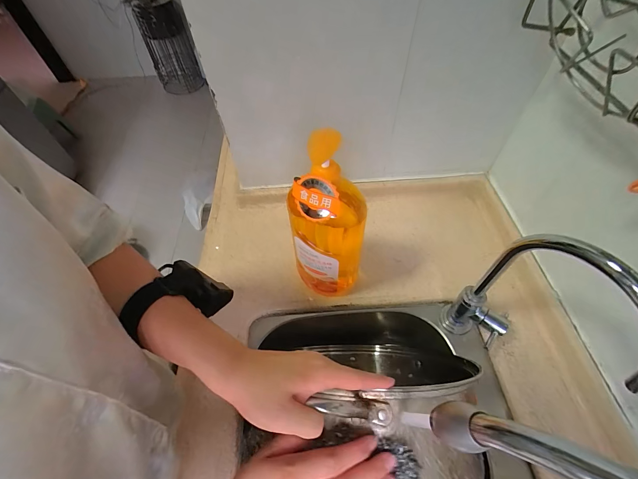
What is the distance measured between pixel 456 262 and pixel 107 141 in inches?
92.65

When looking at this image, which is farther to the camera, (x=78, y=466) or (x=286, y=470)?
(x=286, y=470)

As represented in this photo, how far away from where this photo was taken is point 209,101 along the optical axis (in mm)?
1744

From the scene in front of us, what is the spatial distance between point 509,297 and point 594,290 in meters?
0.109

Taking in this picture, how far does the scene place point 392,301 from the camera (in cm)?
50.3

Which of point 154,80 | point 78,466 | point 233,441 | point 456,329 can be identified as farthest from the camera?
point 154,80

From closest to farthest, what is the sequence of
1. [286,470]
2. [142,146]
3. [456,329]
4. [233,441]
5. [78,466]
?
[78,466] → [286,470] → [233,441] → [456,329] → [142,146]

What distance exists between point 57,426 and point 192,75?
1.937 meters

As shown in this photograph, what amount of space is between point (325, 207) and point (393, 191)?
0.319 meters

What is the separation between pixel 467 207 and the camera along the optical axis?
23.12 inches

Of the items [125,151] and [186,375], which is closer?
[186,375]

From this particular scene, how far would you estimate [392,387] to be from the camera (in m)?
0.283

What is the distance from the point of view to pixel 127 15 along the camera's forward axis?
158.4 cm

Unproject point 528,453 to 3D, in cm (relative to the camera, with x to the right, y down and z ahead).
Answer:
(10.3, 10.5, 14.4)

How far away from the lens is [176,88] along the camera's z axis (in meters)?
1.795

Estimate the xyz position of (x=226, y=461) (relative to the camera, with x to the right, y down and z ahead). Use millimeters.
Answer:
(-121, 290, 383)

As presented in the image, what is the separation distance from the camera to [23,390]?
14.3cm

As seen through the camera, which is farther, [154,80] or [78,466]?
[154,80]

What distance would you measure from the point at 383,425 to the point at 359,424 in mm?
23

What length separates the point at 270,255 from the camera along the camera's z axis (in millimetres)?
552

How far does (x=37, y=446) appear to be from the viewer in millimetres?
145

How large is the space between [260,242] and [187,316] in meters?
0.284

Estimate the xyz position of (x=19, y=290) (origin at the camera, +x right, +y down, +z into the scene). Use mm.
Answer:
(-154, 26, 150)
